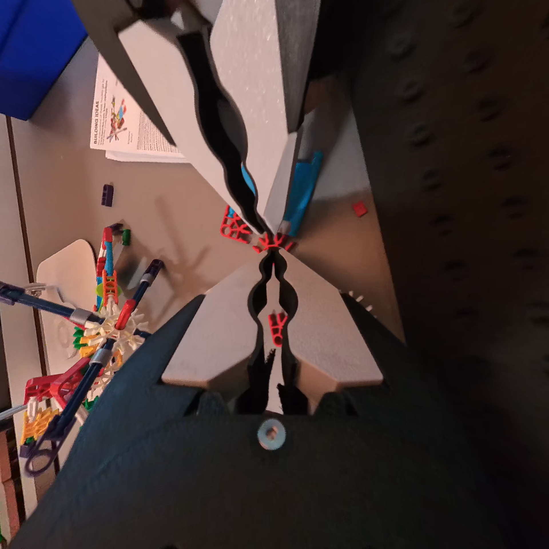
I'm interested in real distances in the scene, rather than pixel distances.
dist the spot at pixel <534, 445> to the spot at pixel <499, 31>: 17 centimeters
the spot at pixel <534, 445> depth from viewpoint: 10 centimeters
lens-to-spot at pixel <17, 459> distance: 121 centimeters
